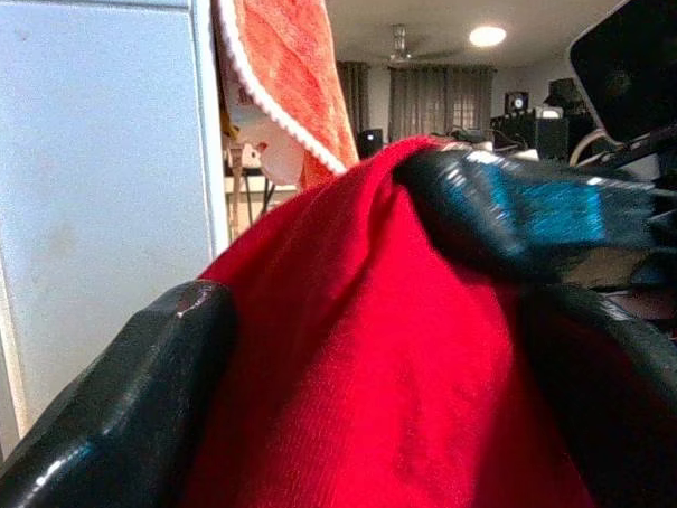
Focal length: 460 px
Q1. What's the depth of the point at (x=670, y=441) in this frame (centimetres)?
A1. 5.9 centimetres.

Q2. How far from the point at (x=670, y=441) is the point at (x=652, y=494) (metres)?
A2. 0.009 metres.

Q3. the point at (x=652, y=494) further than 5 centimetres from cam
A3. Yes.

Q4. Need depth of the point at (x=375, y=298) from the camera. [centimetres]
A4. 7.2 centimetres.

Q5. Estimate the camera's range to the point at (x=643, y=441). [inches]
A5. 2.5 inches.

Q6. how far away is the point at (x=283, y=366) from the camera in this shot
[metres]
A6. 0.074 metres.

